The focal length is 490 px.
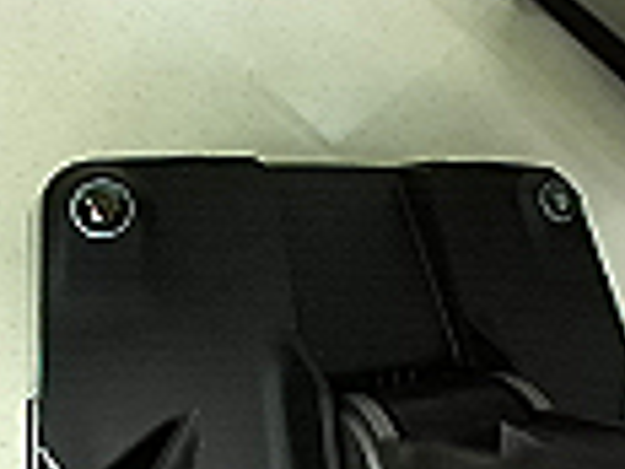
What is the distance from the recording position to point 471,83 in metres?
1.05

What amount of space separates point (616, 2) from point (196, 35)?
0.97 meters

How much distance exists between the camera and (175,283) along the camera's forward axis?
1.425 ft

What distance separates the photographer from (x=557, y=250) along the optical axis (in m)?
0.62

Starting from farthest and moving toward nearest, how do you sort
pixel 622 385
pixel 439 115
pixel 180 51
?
1. pixel 439 115
2. pixel 180 51
3. pixel 622 385

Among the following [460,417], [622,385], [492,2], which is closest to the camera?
[460,417]

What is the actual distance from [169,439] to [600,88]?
4.463 ft

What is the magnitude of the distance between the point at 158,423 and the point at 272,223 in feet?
0.67

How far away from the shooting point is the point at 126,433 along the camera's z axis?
390 millimetres

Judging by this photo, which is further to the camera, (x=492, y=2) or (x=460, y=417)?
(x=492, y=2)

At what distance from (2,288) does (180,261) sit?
361mm

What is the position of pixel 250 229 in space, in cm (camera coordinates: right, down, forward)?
(-6.1, -0.5, 47.2)

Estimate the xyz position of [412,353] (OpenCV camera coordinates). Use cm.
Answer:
(10.3, 12.4, 52.7)

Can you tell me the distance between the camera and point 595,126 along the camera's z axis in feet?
3.84

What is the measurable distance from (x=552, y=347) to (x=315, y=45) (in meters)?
0.65

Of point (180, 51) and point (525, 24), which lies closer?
point (180, 51)

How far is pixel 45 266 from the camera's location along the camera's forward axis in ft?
1.32

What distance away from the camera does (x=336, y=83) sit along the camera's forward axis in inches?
36.14

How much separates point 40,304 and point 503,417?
0.39 metres

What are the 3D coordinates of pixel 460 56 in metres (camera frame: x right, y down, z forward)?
(0.308, -0.374, 1.054)

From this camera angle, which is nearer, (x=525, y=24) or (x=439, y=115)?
(x=439, y=115)

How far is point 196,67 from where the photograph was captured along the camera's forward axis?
815 mm

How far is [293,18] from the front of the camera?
2.991 ft
